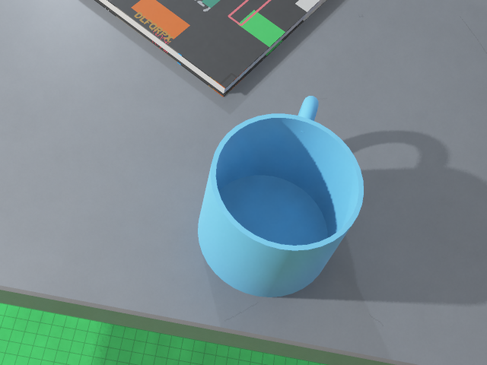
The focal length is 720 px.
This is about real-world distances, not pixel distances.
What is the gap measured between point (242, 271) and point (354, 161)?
0.308ft

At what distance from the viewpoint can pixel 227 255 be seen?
430 mm

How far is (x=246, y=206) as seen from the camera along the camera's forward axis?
484mm

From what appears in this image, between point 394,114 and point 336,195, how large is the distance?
0.118 m

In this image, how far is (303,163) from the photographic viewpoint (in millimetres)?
474

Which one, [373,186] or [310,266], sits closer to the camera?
[310,266]

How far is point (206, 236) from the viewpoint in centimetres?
44.5

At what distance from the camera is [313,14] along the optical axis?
582 mm

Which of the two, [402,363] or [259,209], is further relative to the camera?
[259,209]

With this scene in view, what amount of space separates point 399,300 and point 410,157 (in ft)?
0.370

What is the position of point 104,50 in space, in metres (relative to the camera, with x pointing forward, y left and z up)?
(0.533, 0.103, 0.098)

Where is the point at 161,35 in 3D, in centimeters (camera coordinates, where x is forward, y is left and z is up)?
(53.4, 6.1, 10.9)

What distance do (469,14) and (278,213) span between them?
0.265 meters

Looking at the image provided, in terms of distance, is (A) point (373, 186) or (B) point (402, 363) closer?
(B) point (402, 363)

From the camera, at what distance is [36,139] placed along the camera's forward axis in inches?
19.26

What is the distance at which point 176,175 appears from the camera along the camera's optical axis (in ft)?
1.615

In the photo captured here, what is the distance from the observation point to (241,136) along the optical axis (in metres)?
0.438

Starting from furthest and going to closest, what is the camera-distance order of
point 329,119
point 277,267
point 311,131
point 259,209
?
point 329,119 → point 259,209 → point 311,131 → point 277,267

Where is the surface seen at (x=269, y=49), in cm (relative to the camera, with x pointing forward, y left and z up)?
(55.3, -2.0, 10.2)

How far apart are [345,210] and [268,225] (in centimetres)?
6.0

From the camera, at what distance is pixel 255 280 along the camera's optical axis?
0.439 metres

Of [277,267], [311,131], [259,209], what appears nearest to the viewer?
[277,267]

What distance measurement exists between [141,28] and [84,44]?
0.144ft
